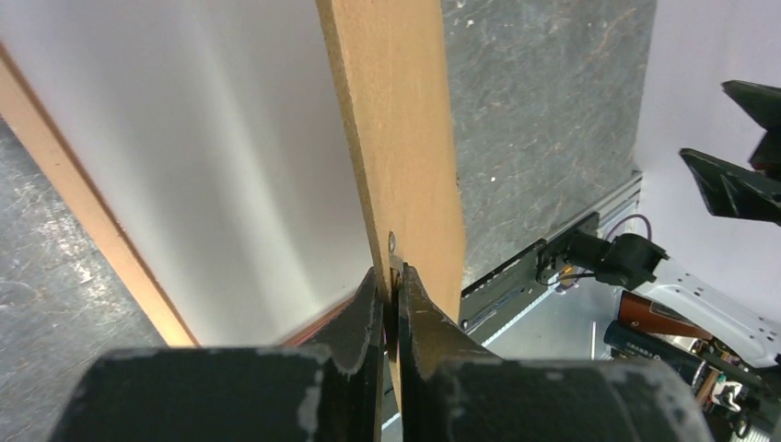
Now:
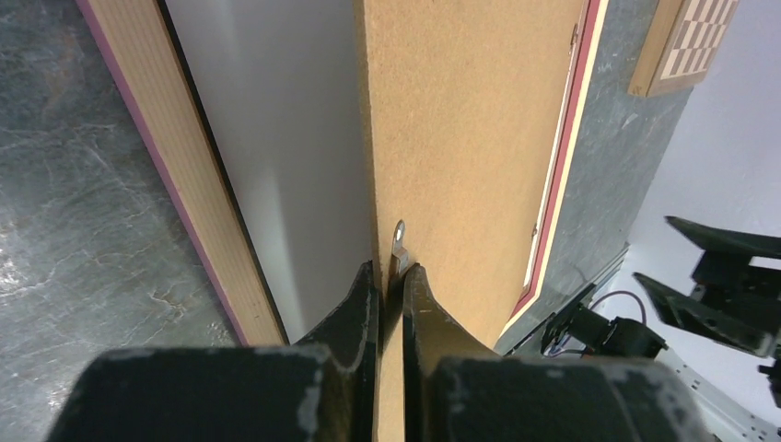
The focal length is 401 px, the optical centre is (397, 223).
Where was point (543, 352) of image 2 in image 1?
[538, 279]
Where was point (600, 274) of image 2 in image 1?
[604, 203]
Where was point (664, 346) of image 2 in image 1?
[664, 256]
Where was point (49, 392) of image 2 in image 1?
out of view
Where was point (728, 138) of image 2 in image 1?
[713, 31]
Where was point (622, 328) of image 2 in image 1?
[620, 243]
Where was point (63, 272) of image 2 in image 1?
out of view
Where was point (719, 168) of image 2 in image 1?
[711, 65]
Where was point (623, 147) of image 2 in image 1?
[565, 55]
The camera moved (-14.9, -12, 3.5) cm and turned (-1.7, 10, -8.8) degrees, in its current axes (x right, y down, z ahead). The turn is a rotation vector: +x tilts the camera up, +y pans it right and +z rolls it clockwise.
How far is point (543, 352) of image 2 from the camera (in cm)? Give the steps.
In image 1: (538, 279)
Lens distortion: small
Without the rotation = (538, 279) rotated by (1.7, -10, 8.8) degrees = (454, 280)
Parallax in x = 454 - 543 = -89 px
Pixels from centre = 454 - 397 = 57 px
Depth = (focal length * move right - pixels from centre * move ahead) / parallax = (401 * (-14.9) - 57 * 3.5) / (-89) = (-5974.9 - 199.5) / (-89) = -6174.4 / (-89) = 69.4 cm
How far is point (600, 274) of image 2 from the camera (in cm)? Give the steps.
In image 1: (604, 203)
Lens distortion: small
Without the rotation = (604, 203) rotated by (1.7, -10, 8.8) degrees = (524, 217)
Parallax in x = 524 - 600 = -76 px
Pixels from centre = 524 - 397 = 127 px
Depth = (focal length * move right - pixels from centre * move ahead) / parallax = (401 * (-14.9) - 127 * 3.5) / (-76) = (-5974.9 - 444.5) / (-76) = -6419.4 / (-76) = 84.5 cm
